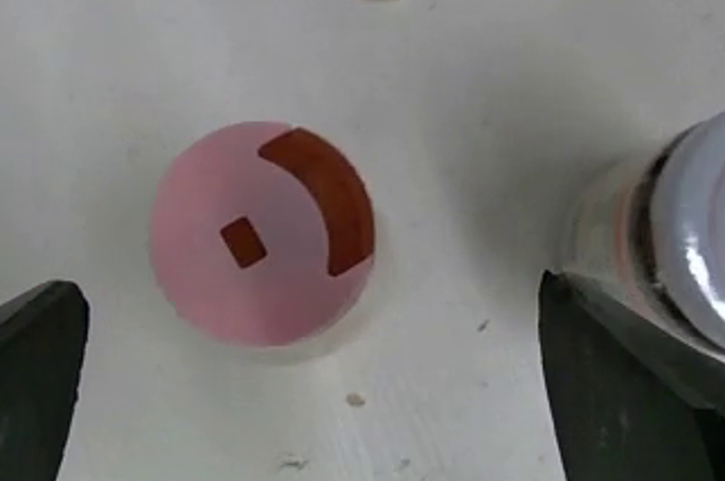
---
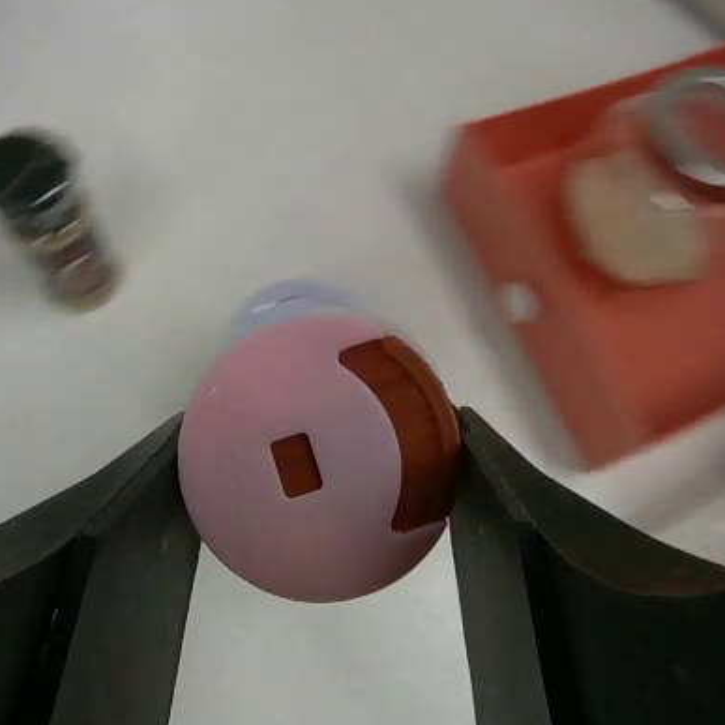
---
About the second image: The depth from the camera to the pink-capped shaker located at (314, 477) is 11.8 centimeters.
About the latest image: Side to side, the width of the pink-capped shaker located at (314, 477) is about 4.6 centimeters.
